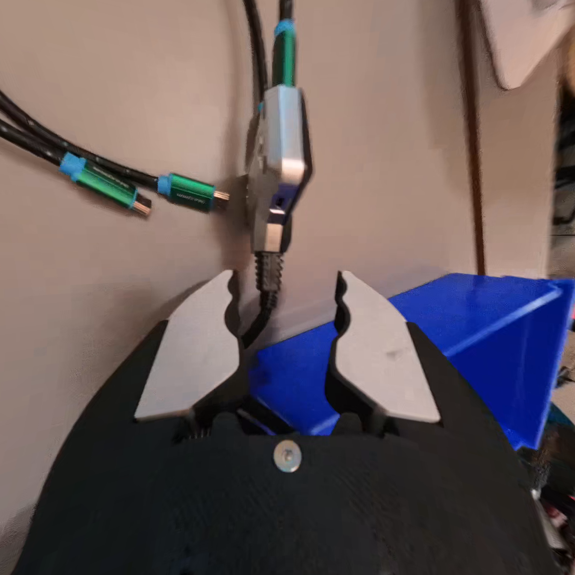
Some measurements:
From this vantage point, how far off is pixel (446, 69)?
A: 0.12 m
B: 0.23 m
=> B: 0.23 m
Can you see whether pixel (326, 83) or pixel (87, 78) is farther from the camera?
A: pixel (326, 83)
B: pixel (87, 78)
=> A: pixel (326, 83)
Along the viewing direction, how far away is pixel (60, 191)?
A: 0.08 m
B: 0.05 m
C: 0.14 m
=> C: 0.14 m
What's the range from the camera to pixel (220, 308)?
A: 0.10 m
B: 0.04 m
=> A: 0.10 m
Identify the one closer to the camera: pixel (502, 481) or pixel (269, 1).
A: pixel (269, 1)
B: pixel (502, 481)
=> B: pixel (502, 481)
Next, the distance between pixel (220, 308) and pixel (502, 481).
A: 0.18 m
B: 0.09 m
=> B: 0.09 m
